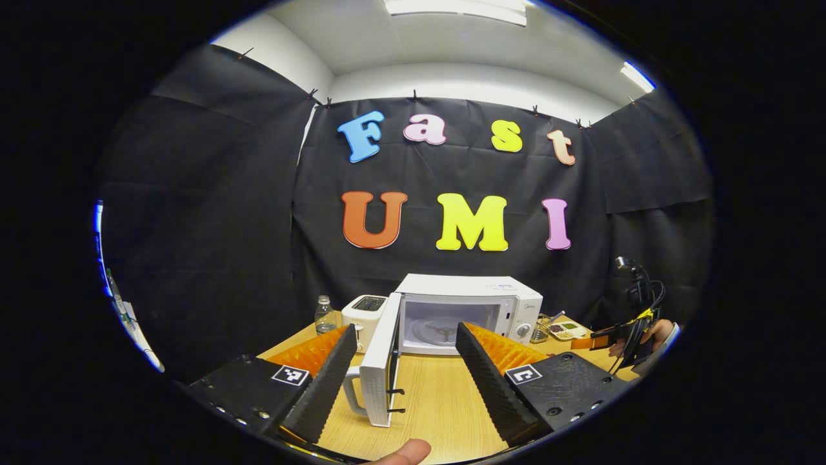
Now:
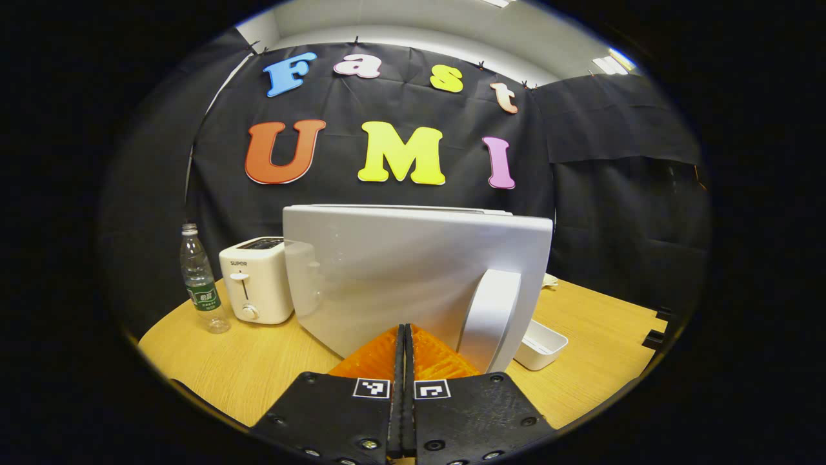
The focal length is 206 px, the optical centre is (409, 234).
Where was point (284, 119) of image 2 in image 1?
[371, 190]
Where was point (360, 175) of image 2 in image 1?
[438, 245]
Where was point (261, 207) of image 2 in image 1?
[357, 264]
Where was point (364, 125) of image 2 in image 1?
[439, 197]
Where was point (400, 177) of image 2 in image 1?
[470, 246]
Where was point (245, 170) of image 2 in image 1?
[344, 234]
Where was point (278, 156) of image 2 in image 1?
[370, 224]
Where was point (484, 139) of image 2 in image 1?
[544, 202]
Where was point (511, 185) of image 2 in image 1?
[567, 245]
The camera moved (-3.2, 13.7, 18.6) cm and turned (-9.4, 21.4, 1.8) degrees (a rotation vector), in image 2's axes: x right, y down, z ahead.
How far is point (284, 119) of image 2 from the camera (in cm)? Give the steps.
In image 1: (371, 190)
Lens distortion: too large to triangulate
Estimated depth: about 56.1 cm
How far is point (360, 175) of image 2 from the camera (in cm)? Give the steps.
In image 1: (438, 245)
Lens distortion: too large to triangulate
Estimated depth: about 69.3 cm
